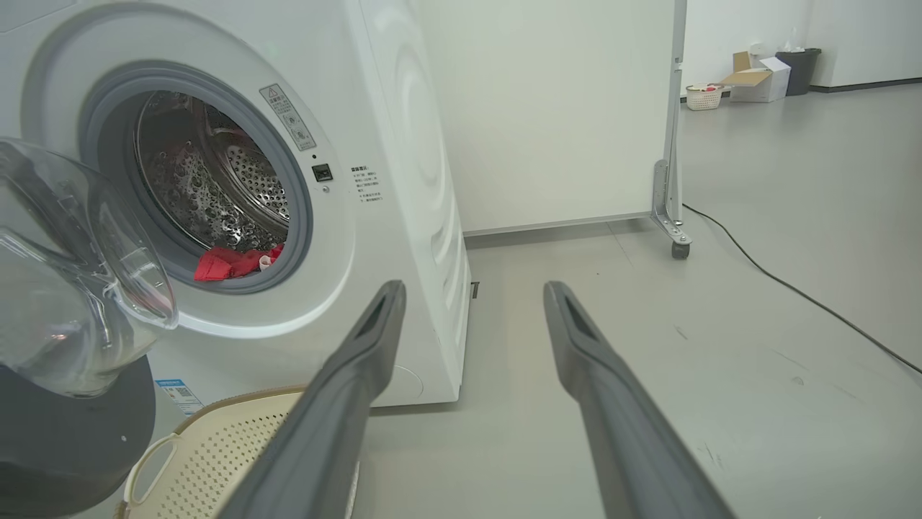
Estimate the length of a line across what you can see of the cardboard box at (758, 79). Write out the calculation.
Physical size ≈ 33.4 cm
Edge pixels: (730, 74), (786, 85)
Apparent size = √((786 - 730)² + (85 - 74)²) = 57 px
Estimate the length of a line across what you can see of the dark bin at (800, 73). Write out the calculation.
Physical size ≈ 24.8 cm
Edge pixels: (798, 52), (803, 94)
Apparent size = √((803 - 798)² + (94 - 52)²) = 42 px
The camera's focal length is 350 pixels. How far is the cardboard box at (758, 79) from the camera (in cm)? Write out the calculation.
Distance from the camera = focal length · physical size / apparent size = 350 · 33.4 / 57 = 205.1 cm
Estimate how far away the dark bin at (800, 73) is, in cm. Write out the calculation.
Distance from the camera = focal length · physical size / apparent size = 350 · 24.8 / 42 = 206.7 cm
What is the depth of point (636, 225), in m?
1.132
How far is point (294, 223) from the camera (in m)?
0.484
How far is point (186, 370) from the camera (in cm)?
63.6
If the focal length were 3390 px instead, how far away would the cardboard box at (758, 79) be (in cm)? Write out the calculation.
Distance from the camera = focal length · physical size / apparent size = 3390 · 33.4 / 57 = 1986.4 cm
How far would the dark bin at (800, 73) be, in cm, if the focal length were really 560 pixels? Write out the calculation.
Distance from the camera = focal length · physical size / apparent size = 560 · 24.8 / 42 = 330.7 cm
